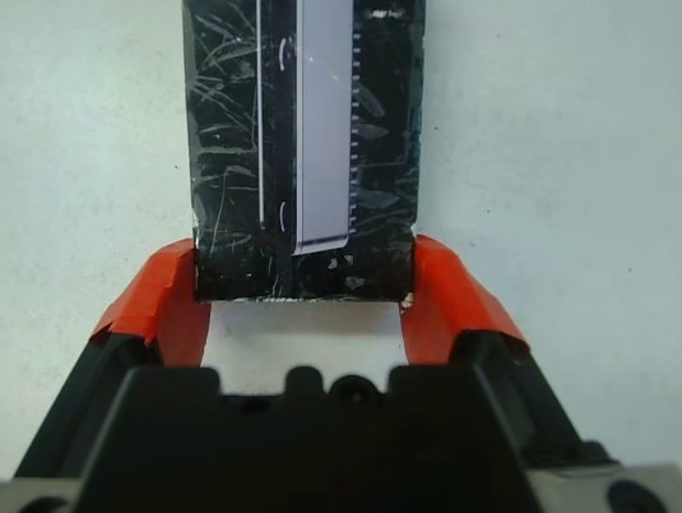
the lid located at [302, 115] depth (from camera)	98 mm
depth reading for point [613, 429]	135 mm
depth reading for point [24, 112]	114 mm
